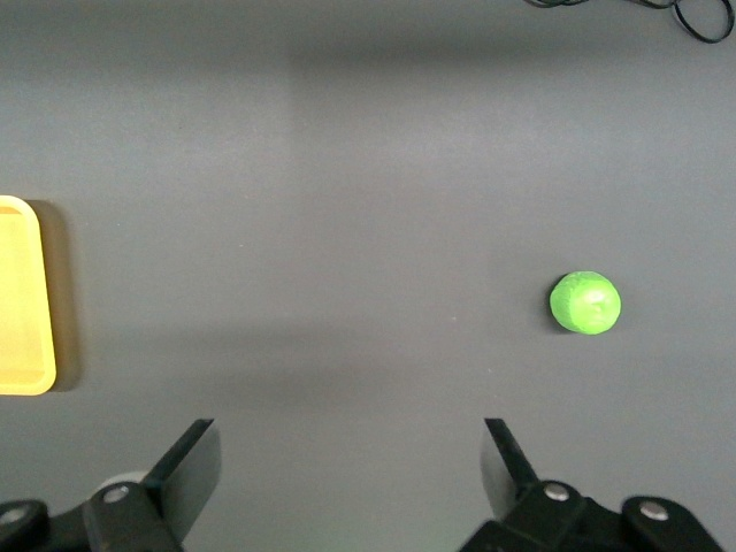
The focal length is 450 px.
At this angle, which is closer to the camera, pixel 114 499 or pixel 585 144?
pixel 114 499

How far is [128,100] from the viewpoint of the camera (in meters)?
0.548

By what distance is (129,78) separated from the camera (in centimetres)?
54.4

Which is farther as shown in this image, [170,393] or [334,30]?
[170,393]

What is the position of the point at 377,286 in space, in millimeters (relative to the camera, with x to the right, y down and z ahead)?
(9, 12, 576)

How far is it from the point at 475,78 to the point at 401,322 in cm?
31.3

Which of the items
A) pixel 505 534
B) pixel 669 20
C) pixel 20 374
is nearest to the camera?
pixel 505 534

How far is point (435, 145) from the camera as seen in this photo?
1.784ft

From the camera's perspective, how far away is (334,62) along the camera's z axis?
53.2 cm

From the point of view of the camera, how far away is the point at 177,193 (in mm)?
565

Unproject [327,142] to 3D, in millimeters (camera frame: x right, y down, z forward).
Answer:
(-54, -167, 548)

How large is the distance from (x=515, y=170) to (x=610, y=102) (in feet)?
0.442

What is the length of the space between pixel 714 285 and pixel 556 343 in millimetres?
210

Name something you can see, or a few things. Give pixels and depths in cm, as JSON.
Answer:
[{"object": "apple", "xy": [584, 303], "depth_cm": 50.2}]

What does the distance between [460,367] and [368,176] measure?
0.905 feet

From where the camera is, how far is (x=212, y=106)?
1.790 ft

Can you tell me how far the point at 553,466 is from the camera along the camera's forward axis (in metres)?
0.609

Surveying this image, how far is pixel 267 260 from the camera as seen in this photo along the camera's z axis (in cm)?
57.6
